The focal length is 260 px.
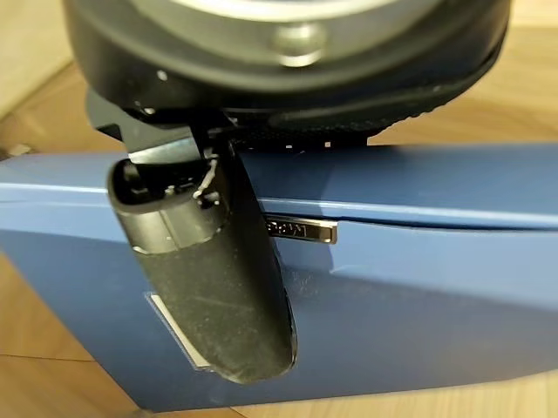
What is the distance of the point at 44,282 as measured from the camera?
12.7 centimetres

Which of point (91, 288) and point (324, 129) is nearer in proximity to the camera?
point (324, 129)

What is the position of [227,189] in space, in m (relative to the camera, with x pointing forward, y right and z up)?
(0.055, -0.010, 0.006)

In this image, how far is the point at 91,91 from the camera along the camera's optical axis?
0.064 metres

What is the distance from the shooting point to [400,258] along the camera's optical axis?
0.260 ft

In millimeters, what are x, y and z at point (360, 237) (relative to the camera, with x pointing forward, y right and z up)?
(77, 24, -6)

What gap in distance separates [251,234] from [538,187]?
0.258ft

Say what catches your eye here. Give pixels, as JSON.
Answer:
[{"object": "blue cover", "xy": [418, 261]}]

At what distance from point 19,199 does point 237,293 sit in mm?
101

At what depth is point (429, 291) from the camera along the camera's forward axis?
0.086m

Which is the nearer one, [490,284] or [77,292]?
[490,284]

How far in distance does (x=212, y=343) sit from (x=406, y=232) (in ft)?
0.194

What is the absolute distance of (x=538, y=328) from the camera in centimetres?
8.8

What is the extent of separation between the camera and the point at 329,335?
0.111 m

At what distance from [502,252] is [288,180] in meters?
0.062

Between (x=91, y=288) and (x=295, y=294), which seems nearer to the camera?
(x=295, y=294)

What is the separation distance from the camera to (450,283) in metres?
0.082

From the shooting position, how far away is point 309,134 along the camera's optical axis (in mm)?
86
